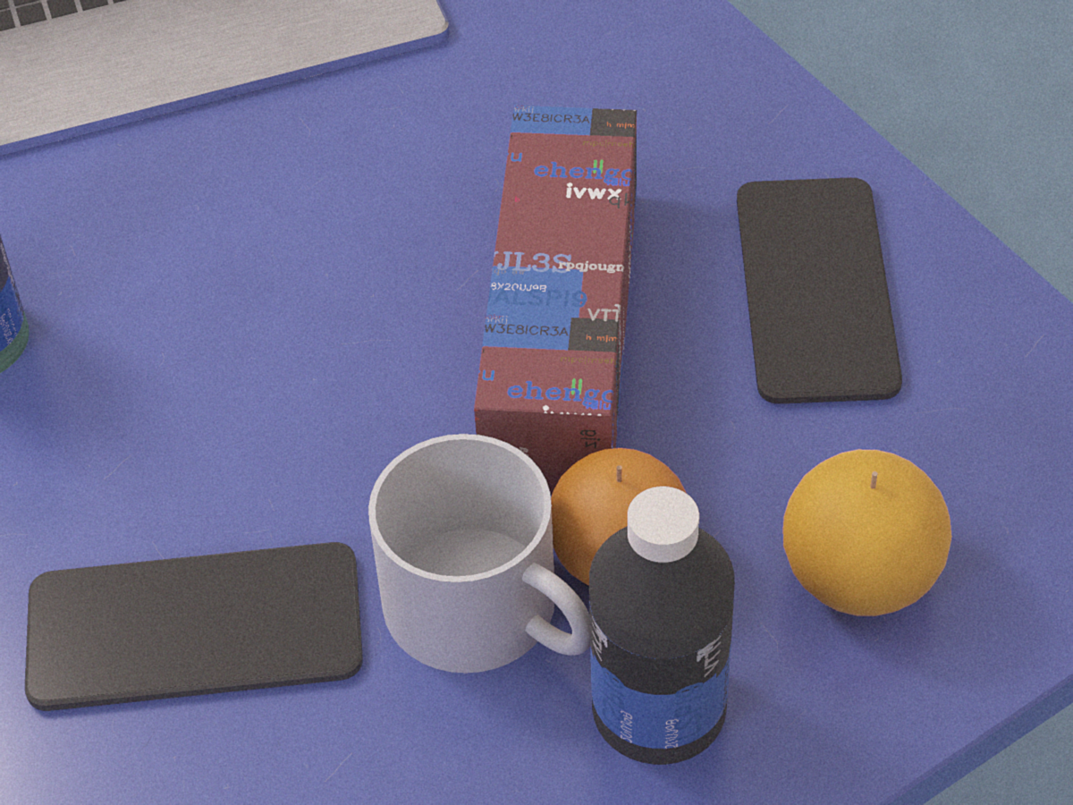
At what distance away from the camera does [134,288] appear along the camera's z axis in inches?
49.88

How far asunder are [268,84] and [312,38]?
40mm

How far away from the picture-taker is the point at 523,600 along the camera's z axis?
1.08m

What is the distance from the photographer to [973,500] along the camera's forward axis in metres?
1.16

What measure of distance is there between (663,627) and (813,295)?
309mm

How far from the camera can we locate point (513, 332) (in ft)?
3.77

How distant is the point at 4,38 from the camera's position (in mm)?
1379

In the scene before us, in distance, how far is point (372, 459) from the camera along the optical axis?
1.19 meters

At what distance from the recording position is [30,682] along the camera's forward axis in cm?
110.0

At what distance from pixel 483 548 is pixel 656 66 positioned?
0.36 meters

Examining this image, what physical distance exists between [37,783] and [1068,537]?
51.3 cm

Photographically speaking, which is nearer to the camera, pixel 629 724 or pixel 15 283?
pixel 629 724

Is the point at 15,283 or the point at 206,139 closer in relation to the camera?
the point at 15,283

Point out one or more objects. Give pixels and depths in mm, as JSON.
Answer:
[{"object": "bottle", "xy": [661, 631], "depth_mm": 987}, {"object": "mug", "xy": [467, 532], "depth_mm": 1152}]

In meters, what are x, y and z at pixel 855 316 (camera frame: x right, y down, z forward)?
(0.170, -0.046, 1.228)

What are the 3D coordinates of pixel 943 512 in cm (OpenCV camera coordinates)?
(19.2, 5.2, 108.7)

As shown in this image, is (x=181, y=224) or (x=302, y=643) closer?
(x=302, y=643)

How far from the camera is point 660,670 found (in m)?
1.01
